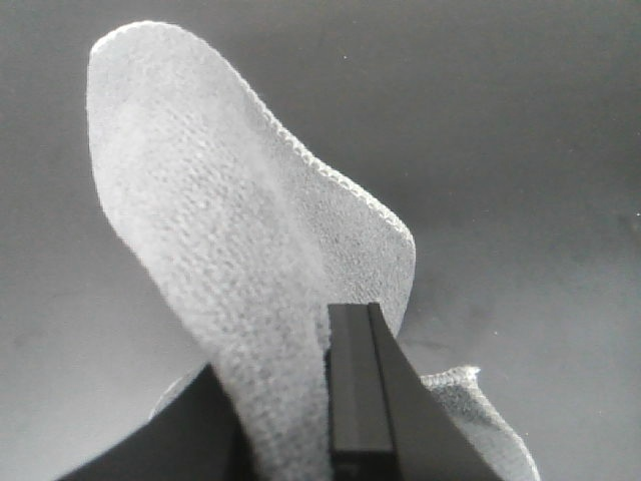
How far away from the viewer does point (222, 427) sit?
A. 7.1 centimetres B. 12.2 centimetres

A

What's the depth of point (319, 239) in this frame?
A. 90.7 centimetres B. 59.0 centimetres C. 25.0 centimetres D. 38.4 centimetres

C

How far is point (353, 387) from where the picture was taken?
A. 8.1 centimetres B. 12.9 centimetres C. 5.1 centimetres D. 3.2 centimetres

A

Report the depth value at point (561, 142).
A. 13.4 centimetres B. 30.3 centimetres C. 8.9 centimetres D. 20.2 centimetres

B

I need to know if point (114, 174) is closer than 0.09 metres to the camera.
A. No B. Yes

A

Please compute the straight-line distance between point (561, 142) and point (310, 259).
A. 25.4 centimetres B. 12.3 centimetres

A

